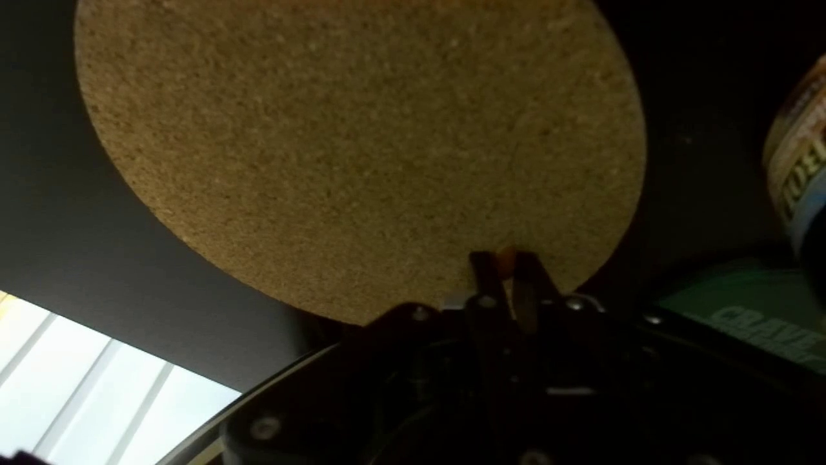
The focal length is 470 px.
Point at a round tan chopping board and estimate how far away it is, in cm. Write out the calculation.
Position in the image: (351, 139)
Endpoints: (113, 161), (644, 161)
Size in the image = 644 - 113 = 531 px
Actual size: about 17.5 cm
Distance from the camera = focal length * actual size / size in the image = 470 * 17.5 / 531 = 15.5 cm
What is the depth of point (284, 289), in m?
0.215
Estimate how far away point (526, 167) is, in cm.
13.7
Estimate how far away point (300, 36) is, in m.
0.119
